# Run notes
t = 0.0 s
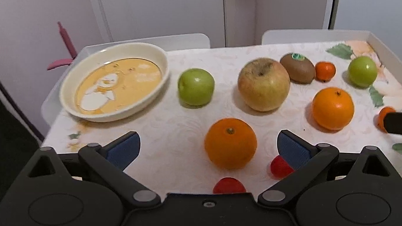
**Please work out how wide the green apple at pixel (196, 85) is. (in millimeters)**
51 mm

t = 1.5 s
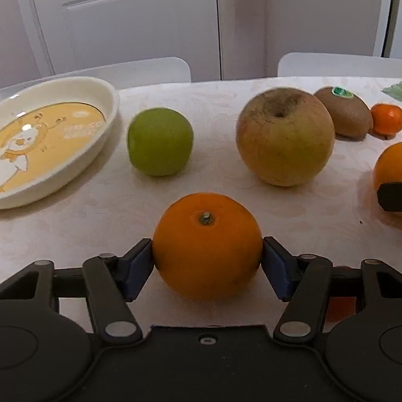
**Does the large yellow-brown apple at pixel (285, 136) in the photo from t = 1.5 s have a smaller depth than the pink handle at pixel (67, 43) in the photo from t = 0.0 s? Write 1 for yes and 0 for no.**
1

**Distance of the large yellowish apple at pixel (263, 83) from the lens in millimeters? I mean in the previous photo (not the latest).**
269 mm

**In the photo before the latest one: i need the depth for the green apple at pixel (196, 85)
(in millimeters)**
297 mm

